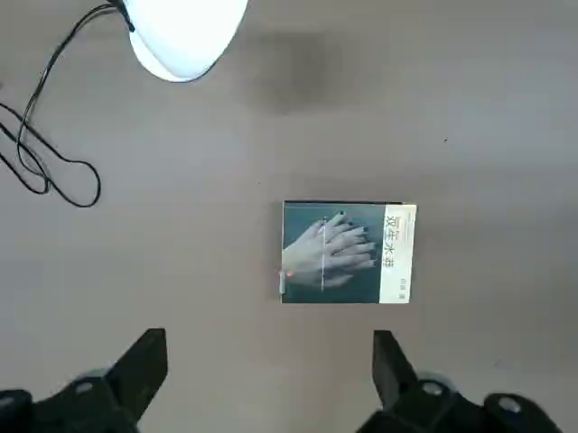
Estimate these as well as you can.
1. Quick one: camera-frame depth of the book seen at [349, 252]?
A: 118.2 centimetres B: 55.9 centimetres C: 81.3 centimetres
B
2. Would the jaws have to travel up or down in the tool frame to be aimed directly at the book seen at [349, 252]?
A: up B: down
B
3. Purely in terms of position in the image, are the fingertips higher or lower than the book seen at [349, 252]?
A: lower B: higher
A
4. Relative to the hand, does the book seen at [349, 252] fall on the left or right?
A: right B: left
A
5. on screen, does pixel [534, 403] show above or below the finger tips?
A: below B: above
A
